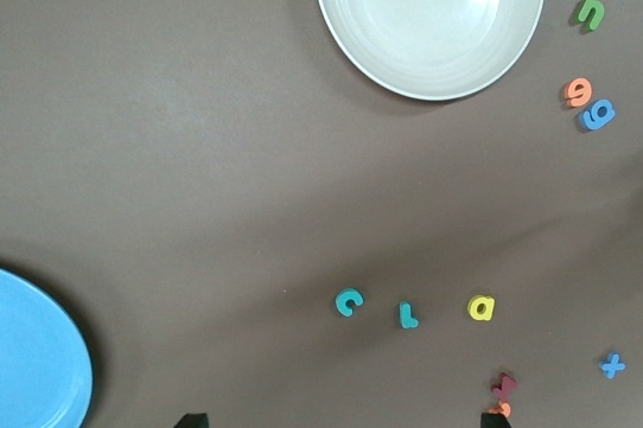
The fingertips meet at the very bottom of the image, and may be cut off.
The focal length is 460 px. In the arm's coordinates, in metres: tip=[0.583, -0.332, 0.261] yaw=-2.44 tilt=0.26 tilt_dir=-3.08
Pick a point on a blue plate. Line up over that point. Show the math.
Blue plate: pixel (40, 357)
Where the gripper would land: (301, 249)
Gap right in the picture ≈ -0.222 m
Gap up in the picture ≈ -0.075 m
Picture right, in the arm's axes = (cos(yaw), sin(yaw)) = (cos(-2.44), sin(-2.44)) = (-0.764, -0.645)
Picture up, in the arm's axes = (-sin(yaw), cos(yaw)) = (0.645, -0.764)
Move = gap right * picture right + gap up * picture up = -0.222 * (-0.764, -0.645) + (-0.075) * (0.645, -0.764) = (0.121, 0.200) m
New position = tip + move = (0.583, -0.332) + (0.121, 0.200) = (0.704, -0.132) m
Distance to move = sqrt(0.121^2 + 0.200^2) = 0.234 m
Already lined up (within 0.02 m)? 0.234 >= 0.02, so no
